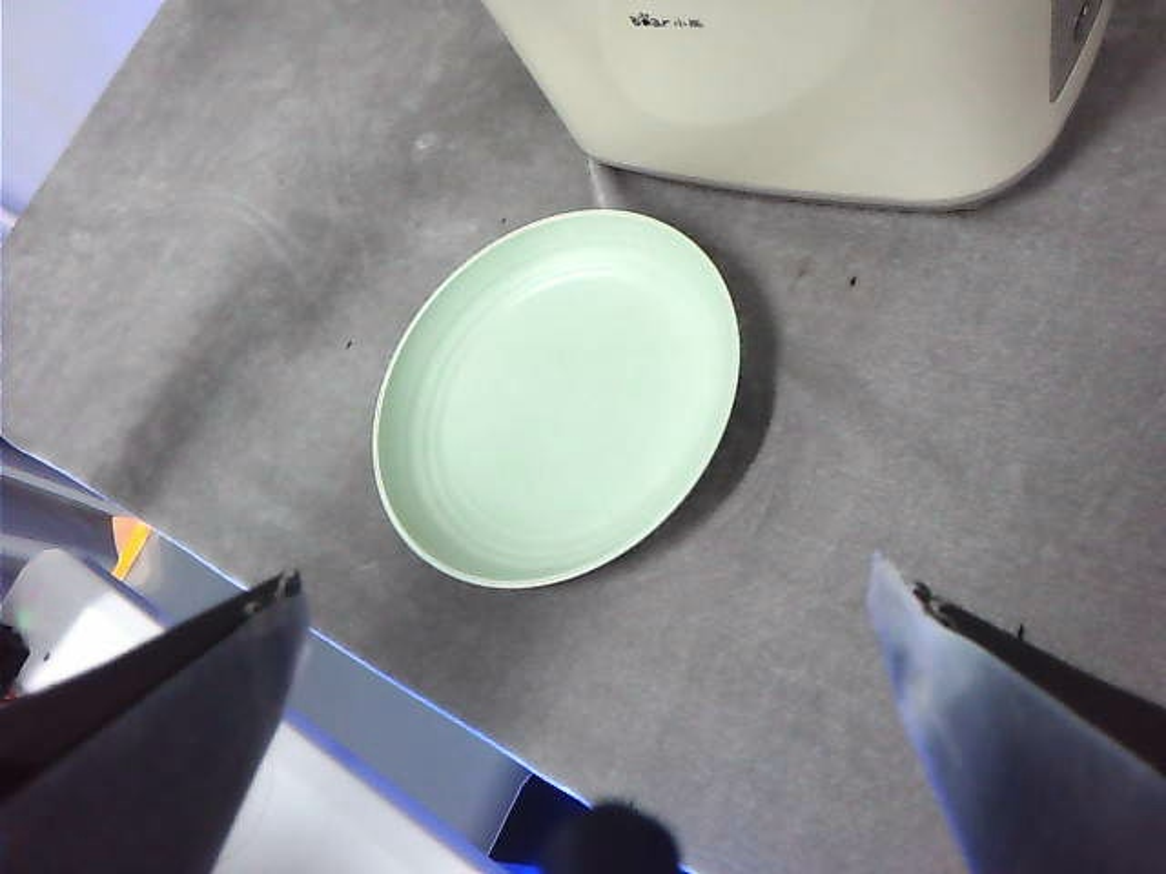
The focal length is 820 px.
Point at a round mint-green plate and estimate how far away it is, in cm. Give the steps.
Pixel: (560, 390)
Edges: (408, 546), (703, 251)
Size in pixels = sqrt((703 - 408)^2 + (546 - 251)^2) = 417 px
Physical size: about 19.8 cm
Distance from the camera = focal length * physical size / size in pixels = 820 * 19.8 / 417 = 38.9 cm
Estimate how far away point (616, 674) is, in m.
0.350
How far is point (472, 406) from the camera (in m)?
0.434
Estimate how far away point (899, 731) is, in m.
0.297
